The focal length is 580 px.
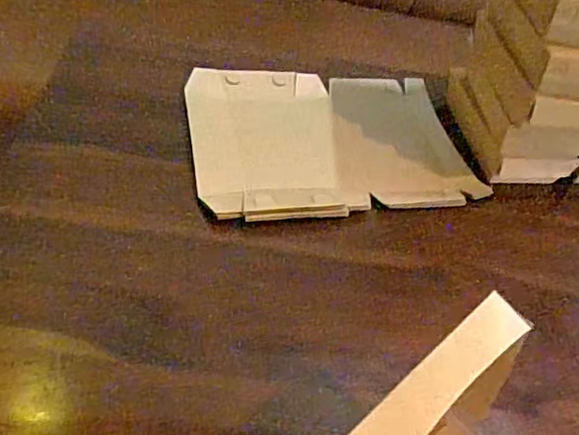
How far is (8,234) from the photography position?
21.01 inches

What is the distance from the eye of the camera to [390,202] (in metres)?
0.627

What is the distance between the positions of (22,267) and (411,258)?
0.357 meters

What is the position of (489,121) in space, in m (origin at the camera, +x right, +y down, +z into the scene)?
(0.234, -0.112, 0.665)

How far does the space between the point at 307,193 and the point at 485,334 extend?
1.020ft

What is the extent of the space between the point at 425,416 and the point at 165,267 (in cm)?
33.2

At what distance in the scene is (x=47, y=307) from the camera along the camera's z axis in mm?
504

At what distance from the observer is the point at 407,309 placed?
1.700 ft

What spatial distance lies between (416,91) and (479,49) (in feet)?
0.373

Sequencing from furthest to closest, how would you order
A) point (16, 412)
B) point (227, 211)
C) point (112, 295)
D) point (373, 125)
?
point (373, 125) > point (227, 211) > point (112, 295) > point (16, 412)

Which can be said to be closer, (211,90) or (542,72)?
(542,72)

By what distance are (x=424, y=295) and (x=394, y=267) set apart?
4.1 cm

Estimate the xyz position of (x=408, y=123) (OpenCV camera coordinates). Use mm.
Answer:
(152, -120, 732)

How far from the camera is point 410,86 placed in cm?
78.1

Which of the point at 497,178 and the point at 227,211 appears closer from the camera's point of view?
the point at 227,211

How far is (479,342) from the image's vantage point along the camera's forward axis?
12.52 inches

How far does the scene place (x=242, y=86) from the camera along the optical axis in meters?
0.729

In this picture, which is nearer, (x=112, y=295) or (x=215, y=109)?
(x=112, y=295)

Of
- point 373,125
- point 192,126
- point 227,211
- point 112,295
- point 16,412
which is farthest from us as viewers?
point 373,125

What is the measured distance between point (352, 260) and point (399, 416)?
299 millimetres

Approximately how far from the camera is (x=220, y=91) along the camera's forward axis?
0.706 m

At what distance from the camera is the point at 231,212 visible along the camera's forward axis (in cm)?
57.7

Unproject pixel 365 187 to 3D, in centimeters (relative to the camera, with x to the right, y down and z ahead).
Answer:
(8.4, -3.3, 64.1)
